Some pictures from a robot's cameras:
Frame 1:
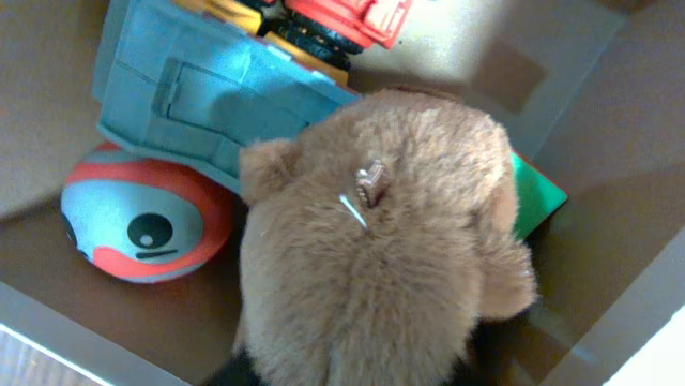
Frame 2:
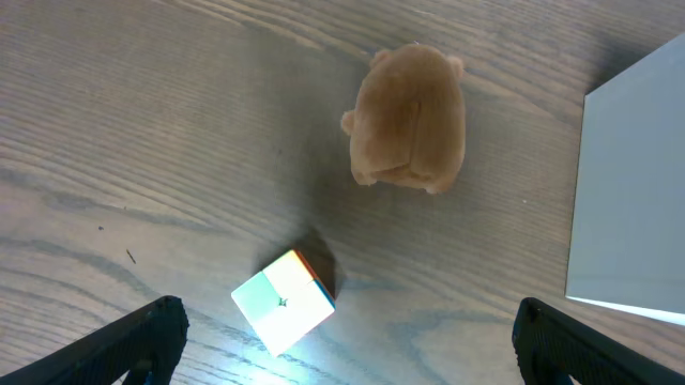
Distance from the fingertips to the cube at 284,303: 139 mm.
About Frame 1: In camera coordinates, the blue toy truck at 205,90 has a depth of 99 mm.
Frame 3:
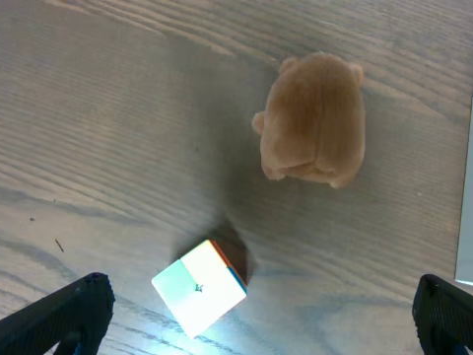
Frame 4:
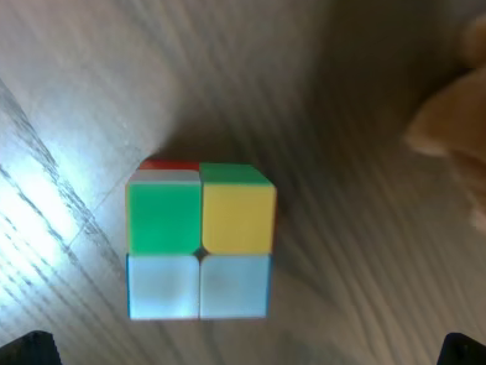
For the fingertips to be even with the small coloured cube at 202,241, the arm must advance 48 mm.
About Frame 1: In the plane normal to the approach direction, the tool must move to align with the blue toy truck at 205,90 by 39 mm left and 55 mm up.
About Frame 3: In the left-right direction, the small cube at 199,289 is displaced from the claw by 41 mm left.
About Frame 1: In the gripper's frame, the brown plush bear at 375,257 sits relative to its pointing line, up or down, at 31 mm up.
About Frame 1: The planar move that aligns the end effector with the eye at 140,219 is 67 mm left and 14 mm up.
